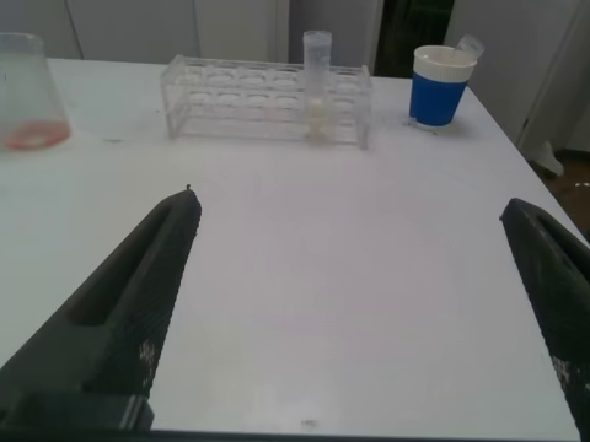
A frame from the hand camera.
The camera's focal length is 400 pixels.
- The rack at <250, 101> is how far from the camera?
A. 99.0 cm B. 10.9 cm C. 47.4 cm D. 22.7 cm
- C
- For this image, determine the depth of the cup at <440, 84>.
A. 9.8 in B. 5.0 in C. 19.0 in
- C
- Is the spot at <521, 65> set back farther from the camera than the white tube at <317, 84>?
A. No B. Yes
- B
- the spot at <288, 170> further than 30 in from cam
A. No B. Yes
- A
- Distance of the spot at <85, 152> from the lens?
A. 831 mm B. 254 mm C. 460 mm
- C
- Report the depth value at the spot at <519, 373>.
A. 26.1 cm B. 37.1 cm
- A
